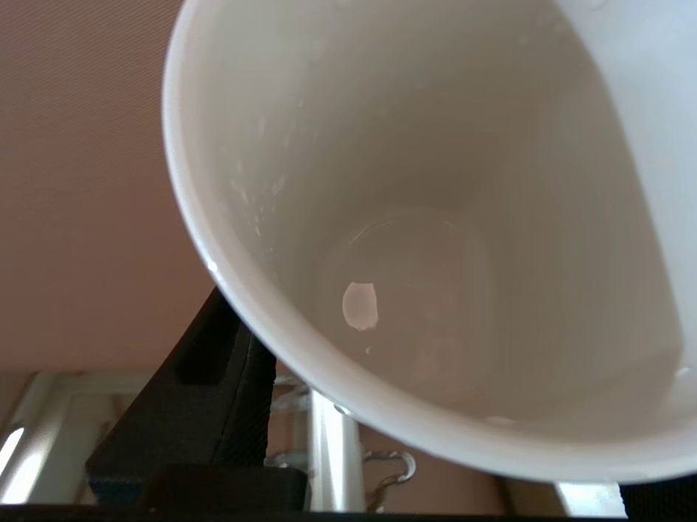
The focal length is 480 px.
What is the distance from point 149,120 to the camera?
310 millimetres

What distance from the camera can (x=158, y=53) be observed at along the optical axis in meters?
0.284

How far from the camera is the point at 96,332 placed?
41.2 cm

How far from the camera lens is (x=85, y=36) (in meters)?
0.278

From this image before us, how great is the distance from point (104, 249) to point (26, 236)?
49 millimetres

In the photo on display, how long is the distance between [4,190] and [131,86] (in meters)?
0.116

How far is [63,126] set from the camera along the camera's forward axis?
1.011 feet

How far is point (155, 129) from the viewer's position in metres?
0.314

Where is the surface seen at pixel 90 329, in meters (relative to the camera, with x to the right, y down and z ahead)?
(-0.211, 0.057, 0.410)

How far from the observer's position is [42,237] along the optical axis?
35.7 centimetres

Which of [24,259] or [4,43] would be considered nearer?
[4,43]

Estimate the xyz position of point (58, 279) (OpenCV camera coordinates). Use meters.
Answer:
(-0.219, 0.014, 0.381)

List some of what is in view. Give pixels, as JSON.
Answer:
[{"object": "cup", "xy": [492, 217]}]

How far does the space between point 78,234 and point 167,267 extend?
6.4 centimetres

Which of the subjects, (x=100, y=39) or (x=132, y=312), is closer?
(x=100, y=39)

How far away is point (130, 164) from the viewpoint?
12.88 inches

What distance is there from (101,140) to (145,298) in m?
0.135

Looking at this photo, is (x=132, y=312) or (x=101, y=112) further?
(x=132, y=312)
